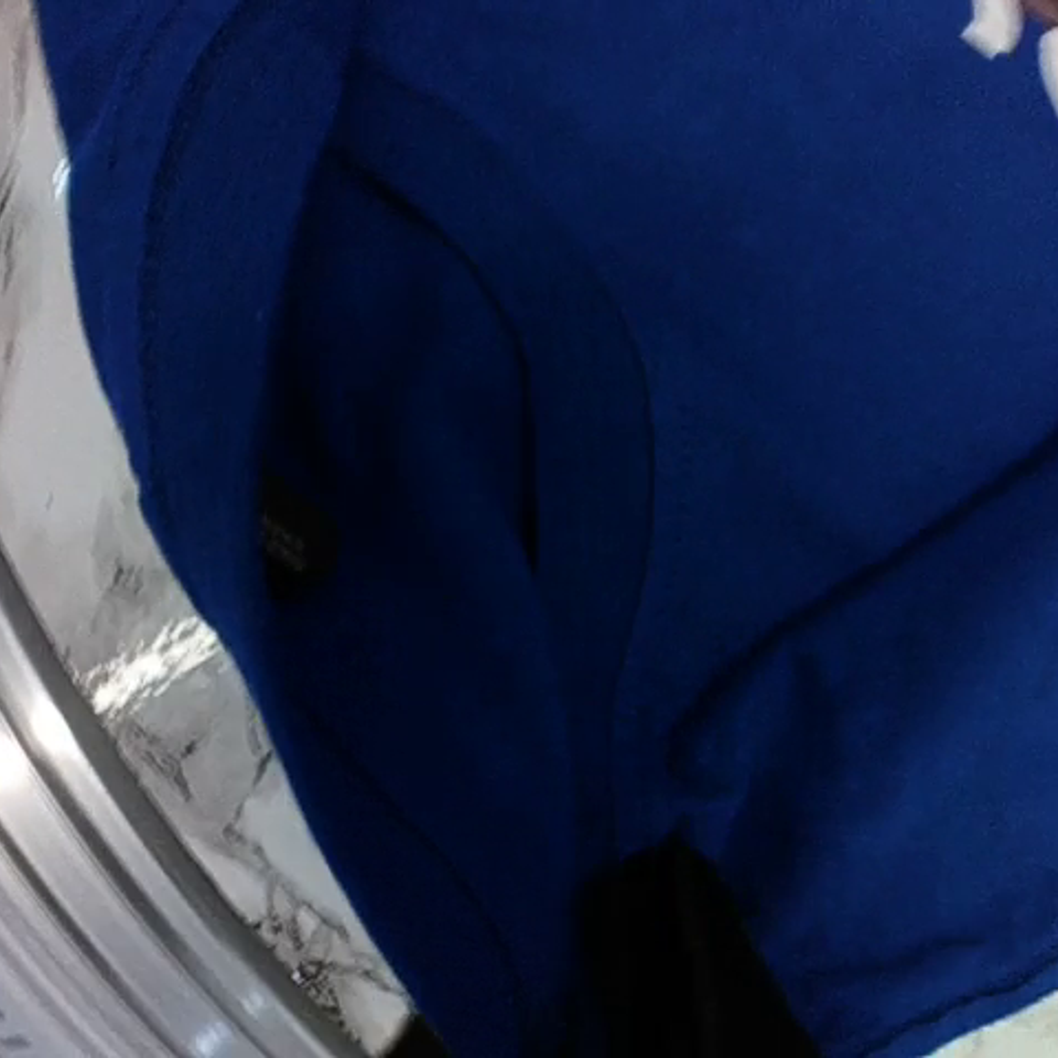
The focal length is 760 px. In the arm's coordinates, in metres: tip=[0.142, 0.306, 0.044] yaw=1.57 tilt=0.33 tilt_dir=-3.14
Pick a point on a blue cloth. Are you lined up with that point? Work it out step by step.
Blue cloth: pixel (772, 408)
Going straight down, the gripper lands at: (574, 908)
Gap right in the image ≈ 0.028 m
Gap up in the image ≈ 0.066 m
Image right, in the arm's axes = (cos(yaw), sin(yaw)) = (cos(1.57), sin(1.57)) = (0.001, 1.000)
Image up, in the arm's axes = (-sin(yaw), cos(yaw)) = (-1.000, 0.001)
Move = gap right × image right + gap up × image up = 0.028 × (0.001, 1.000) + 0.066 × (-1.000, 0.001) = (-0.066, 0.028) m
Target = tip + move = (0.142, 0.306) + (-0.066, 0.028) = (0.076, 0.334) m
Length of the move = √((-0.066)² + 0.028²) = 0.072 m
Lined up (within 0.02 m)? 0.072 ≥ 0.02, so no
